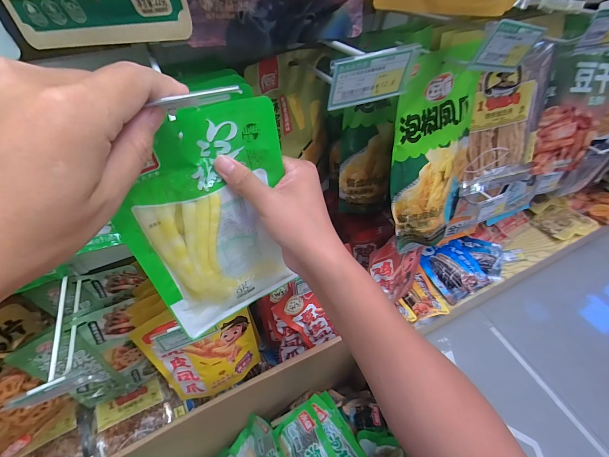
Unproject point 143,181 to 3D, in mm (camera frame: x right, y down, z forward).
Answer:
(-130, -38, 242)

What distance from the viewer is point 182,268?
0.290m

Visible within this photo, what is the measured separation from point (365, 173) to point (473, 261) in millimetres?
571

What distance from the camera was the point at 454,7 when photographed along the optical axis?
0.282 metres

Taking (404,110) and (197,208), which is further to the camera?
(404,110)

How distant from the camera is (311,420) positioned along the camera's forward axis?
0.627m

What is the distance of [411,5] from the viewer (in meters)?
0.289

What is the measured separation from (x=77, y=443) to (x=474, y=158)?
0.952 metres

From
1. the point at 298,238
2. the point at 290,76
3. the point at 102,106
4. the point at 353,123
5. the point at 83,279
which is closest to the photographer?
the point at 102,106

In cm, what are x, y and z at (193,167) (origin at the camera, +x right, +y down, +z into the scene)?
(-9.3, -5.1, 24.9)

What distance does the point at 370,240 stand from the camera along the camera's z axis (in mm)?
586

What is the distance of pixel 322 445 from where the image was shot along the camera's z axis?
0.586m

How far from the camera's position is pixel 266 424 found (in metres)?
0.586

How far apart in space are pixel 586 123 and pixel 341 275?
61.0 cm

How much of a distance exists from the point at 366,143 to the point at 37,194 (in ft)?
1.352

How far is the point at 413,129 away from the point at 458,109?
8.6 cm

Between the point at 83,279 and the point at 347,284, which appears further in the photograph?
the point at 83,279

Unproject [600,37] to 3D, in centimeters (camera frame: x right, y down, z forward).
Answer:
(33.9, -21.8, 34.4)

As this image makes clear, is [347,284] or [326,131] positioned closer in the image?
[347,284]

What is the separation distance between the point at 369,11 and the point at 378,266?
40.3cm

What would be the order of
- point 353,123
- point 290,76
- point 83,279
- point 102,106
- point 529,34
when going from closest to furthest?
point 102,106
point 529,34
point 290,76
point 353,123
point 83,279

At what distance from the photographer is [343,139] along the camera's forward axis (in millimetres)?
452

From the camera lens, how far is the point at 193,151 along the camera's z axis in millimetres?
245
